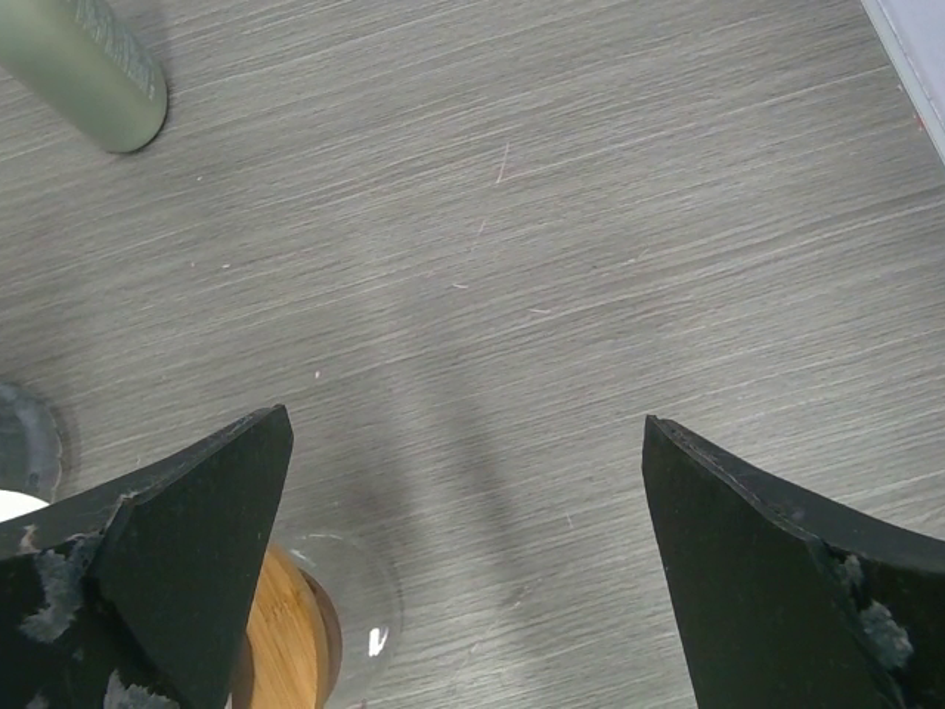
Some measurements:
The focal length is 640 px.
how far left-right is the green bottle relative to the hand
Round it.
Estimate: 8 inches left.
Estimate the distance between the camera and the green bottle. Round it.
Roughly 13 inches.
